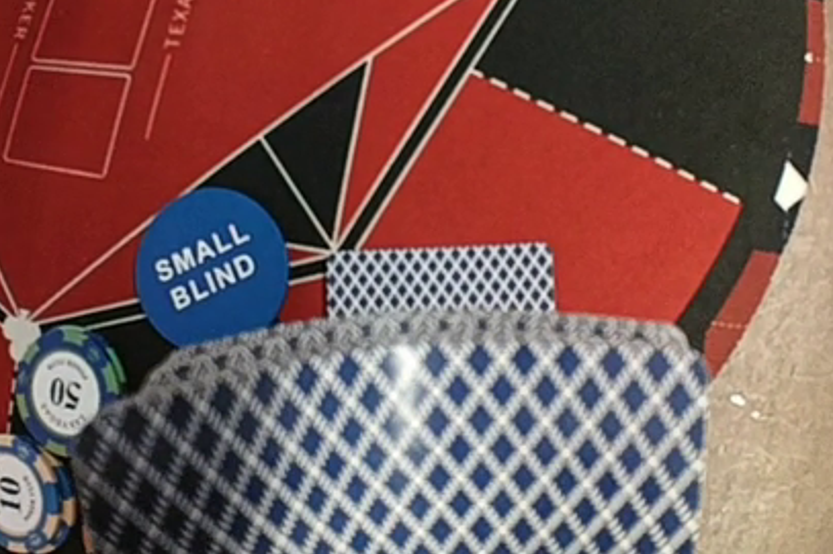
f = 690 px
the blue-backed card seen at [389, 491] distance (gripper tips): 0.040 metres
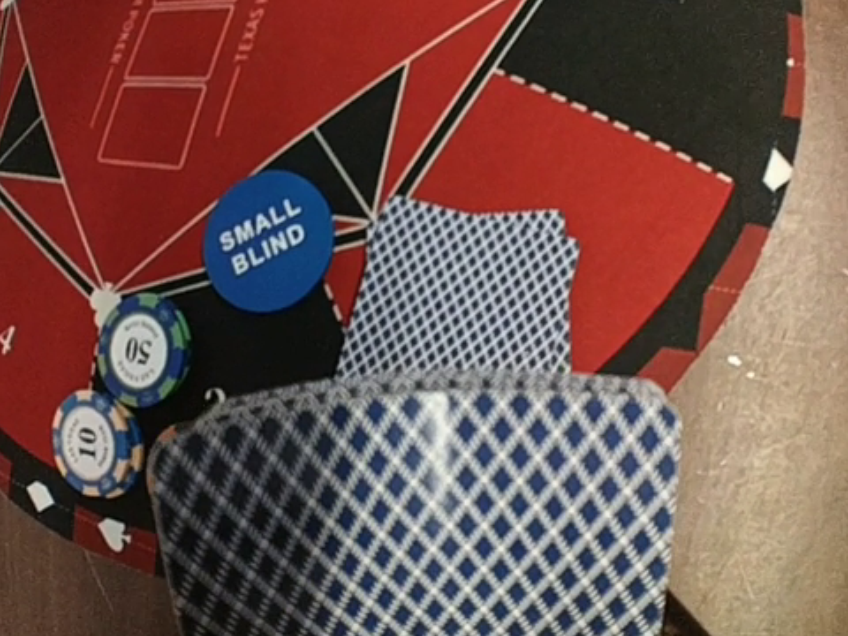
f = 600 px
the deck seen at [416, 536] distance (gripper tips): 0.042 metres
